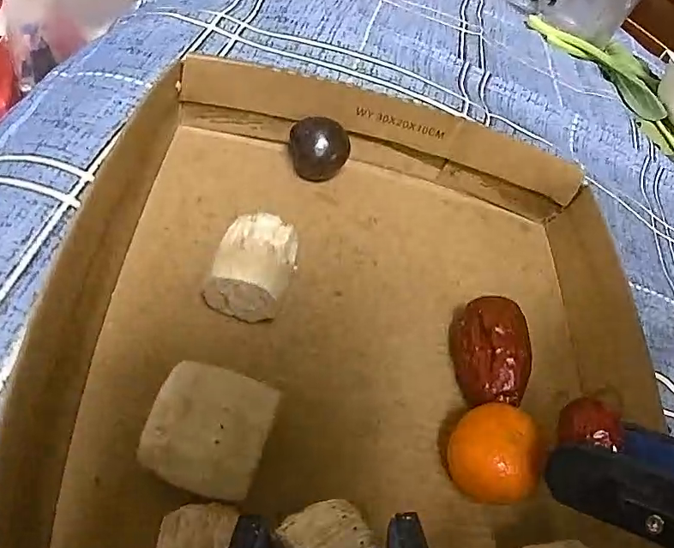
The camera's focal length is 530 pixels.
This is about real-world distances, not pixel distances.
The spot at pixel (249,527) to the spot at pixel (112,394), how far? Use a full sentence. distance from the spot at pixel (249,527) to the spot at pixel (112,394) is roughly 2.7 inches
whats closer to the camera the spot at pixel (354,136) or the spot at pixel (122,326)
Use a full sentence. Of the spot at pixel (354,136) and the spot at pixel (122,326), the lower depth value goes to the spot at pixel (122,326).
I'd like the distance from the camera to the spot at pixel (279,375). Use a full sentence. The camera sees the spot at pixel (279,375) at a depth of 6.6 inches.
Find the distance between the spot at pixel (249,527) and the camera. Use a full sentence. The depth of the spot at pixel (249,527) is 4.1 inches.
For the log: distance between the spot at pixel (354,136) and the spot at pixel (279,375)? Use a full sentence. A string stretched from the spot at pixel (354,136) to the spot at pixel (279,375) would measure 4.9 inches.
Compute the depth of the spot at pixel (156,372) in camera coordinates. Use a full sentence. Seen from the camera, the spot at pixel (156,372) lies at a depth of 6.1 inches.
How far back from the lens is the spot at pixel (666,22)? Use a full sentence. The spot at pixel (666,22) is at a depth of 31.6 inches.
